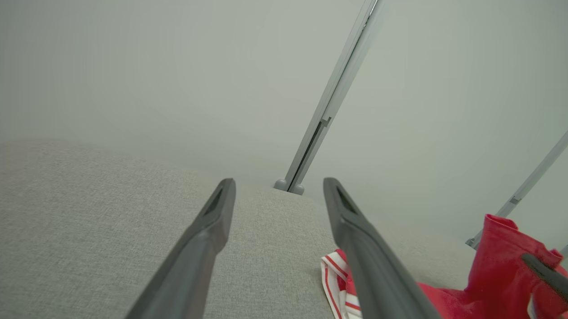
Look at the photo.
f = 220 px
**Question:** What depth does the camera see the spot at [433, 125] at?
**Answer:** 0.780 meters

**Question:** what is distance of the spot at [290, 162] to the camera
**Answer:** 0.781 meters

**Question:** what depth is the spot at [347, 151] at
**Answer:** 0.786 meters

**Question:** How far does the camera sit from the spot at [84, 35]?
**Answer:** 0.550 meters

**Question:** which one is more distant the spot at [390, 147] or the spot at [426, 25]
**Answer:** The spot at [390, 147]

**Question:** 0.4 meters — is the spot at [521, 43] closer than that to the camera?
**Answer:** No

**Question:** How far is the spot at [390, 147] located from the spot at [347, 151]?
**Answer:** 0.160 meters

